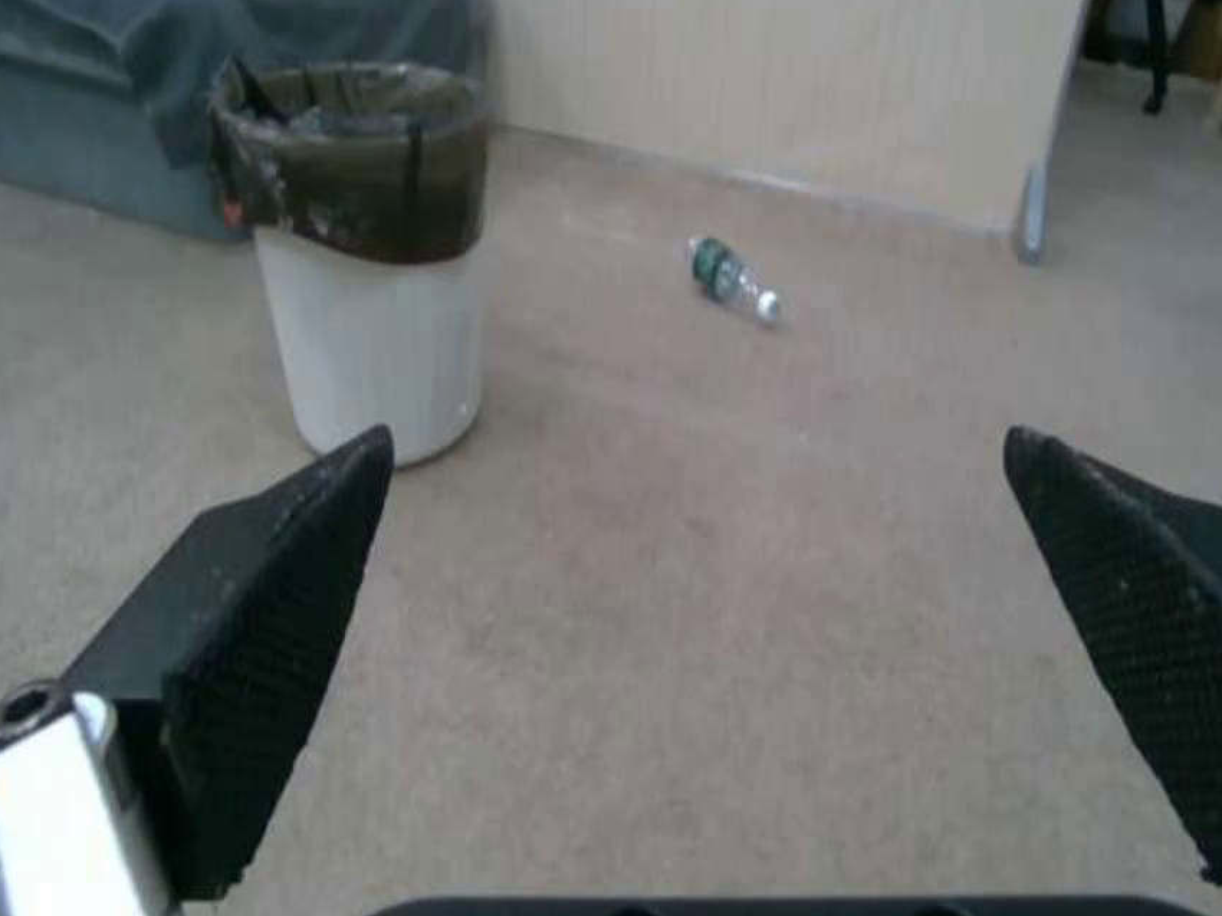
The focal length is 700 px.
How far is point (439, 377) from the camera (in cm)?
68.6
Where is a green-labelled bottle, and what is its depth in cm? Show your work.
Position in the image: (735, 281)
Endpoints: (688, 241), (770, 326)
Size in the image = sqrt((770 - 688)^2 + (326 - 241)^2) = 118 px
Real size ≈ 16.6 cm
Distance = focal length * real size / size in the image = 700 * 16.6 / 118 = 98.5 cm
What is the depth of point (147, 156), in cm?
106.5
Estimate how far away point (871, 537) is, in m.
0.645
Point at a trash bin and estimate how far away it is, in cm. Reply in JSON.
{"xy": [367, 250], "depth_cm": 59.1}
